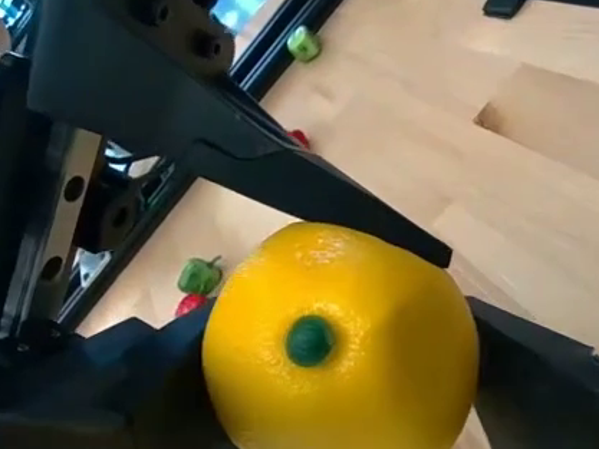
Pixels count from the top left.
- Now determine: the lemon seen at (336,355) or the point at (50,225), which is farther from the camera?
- the point at (50,225)
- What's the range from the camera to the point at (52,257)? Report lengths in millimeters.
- about 116 mm
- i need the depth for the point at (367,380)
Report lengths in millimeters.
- about 66 mm
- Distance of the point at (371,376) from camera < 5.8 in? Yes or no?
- yes
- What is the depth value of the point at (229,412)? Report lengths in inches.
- about 2.9 in
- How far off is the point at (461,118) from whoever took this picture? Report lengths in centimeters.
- about 28.9 cm
